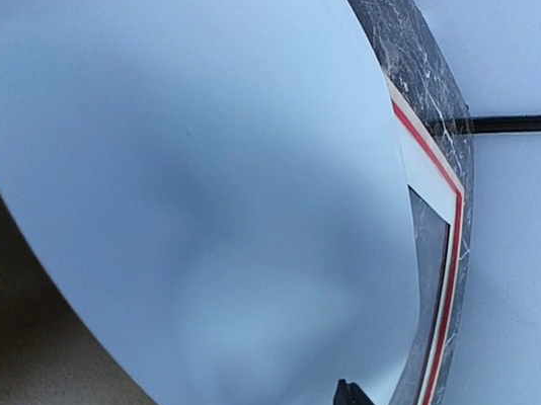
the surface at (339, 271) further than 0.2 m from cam yep
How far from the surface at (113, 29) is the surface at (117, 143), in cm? 4.7 cm
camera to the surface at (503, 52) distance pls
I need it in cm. 48.7 cm
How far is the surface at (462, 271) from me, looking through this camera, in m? 0.615 m
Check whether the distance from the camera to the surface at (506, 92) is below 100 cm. yep
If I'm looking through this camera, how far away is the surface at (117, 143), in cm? 11.9 cm
